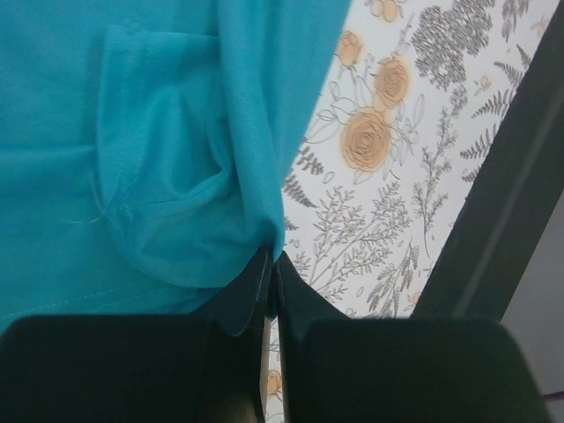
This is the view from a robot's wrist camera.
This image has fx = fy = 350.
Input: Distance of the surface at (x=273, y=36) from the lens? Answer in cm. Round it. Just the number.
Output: 17
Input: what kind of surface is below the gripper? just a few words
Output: a white surface with a floral print
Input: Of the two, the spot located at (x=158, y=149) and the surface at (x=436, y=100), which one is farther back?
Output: surface at (x=436, y=100)
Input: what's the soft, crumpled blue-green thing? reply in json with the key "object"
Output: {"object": "a piece of fabric, maybe a garment"}
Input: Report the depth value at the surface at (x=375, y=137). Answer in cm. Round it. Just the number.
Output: 23
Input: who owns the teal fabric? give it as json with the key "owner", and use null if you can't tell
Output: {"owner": null}
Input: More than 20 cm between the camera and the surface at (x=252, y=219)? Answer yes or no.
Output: no
